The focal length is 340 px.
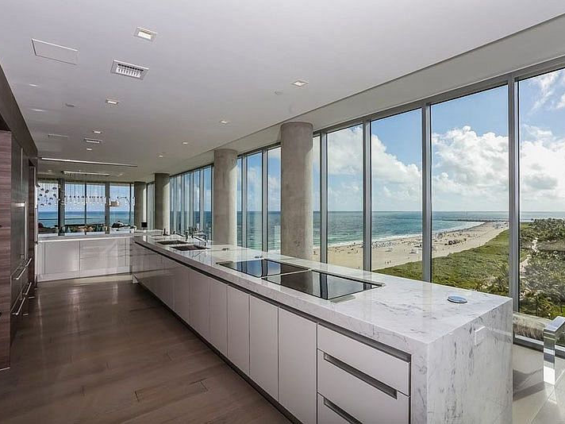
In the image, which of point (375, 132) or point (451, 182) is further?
point (375, 132)

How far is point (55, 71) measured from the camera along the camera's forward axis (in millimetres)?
3007

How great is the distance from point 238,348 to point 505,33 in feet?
10.2

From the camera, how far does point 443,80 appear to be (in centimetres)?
369

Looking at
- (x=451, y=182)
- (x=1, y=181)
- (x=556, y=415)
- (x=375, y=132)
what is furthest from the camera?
(x=375, y=132)

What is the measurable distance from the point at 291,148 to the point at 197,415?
4056mm

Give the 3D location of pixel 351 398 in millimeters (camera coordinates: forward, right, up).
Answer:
(1678, 350, -934)

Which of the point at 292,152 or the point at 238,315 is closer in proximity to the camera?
the point at 238,315

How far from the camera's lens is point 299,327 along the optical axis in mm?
2044

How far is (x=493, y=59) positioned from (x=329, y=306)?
2.96m

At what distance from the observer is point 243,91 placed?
3549mm

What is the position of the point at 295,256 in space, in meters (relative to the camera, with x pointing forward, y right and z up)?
(5.52, 0.22, -0.72)

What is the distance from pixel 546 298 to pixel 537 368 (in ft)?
3.58

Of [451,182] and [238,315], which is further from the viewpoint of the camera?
[451,182]

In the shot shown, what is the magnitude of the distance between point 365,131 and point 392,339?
426 cm

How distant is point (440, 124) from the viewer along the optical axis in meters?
4.26

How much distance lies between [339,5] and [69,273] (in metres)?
7.56

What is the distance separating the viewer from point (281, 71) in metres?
3.03

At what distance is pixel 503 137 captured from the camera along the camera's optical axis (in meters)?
3.62

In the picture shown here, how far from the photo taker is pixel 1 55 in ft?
8.85

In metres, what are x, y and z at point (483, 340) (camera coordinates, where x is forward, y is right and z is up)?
(1.67, 1.02, -0.65)

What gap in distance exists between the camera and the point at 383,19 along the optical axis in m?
2.18

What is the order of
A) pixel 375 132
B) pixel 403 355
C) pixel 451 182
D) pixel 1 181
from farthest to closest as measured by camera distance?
pixel 375 132 → pixel 451 182 → pixel 1 181 → pixel 403 355
